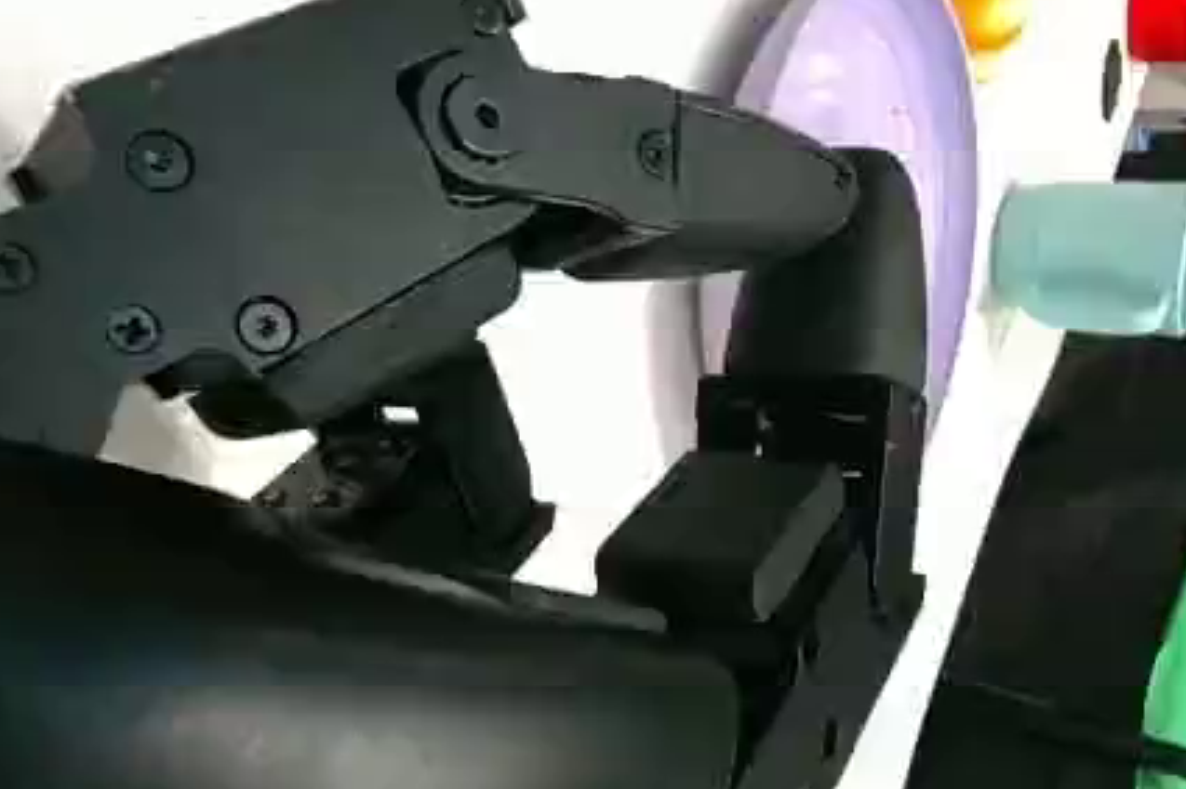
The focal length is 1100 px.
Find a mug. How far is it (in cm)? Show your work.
Position in the image: (1103, 257)
Edge pixels: (1098, 182), (1098, 335)
Apparent span = 335 - 182 = 153 px
Actual span ≈ 7.8 cm
Depth = focal length · actual span / apparent span = 1100 · 7.8 / 153 = 56.1 cm
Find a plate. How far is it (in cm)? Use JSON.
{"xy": [908, 68], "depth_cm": 40.1}
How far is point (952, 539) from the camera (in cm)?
59.0
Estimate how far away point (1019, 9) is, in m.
0.43
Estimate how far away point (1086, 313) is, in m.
0.55
